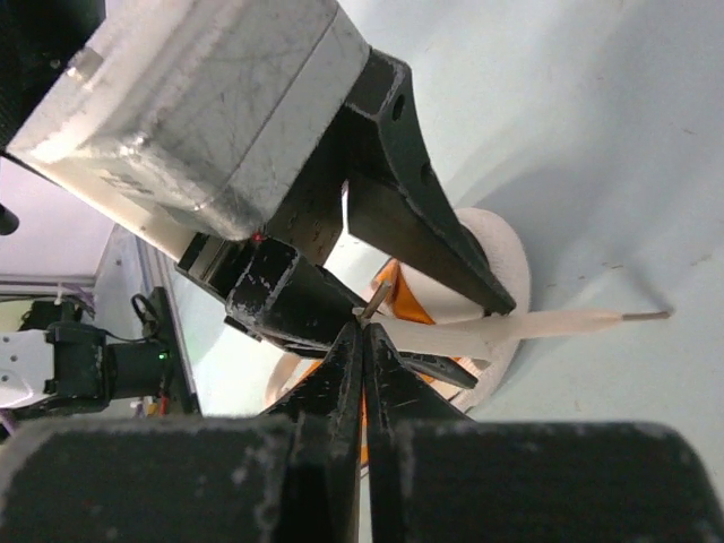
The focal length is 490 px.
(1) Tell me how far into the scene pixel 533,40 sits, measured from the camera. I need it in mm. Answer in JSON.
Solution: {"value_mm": 253}
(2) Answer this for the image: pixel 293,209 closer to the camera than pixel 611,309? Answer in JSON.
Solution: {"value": true}
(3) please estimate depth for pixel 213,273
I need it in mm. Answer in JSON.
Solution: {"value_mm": 130}
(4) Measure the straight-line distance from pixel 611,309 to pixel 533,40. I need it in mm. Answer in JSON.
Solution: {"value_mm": 144}
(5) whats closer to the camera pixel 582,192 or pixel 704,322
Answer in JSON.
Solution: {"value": "pixel 704,322"}
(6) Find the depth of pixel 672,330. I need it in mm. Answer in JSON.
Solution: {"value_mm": 197}
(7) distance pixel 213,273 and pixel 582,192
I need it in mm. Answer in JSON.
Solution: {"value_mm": 179}
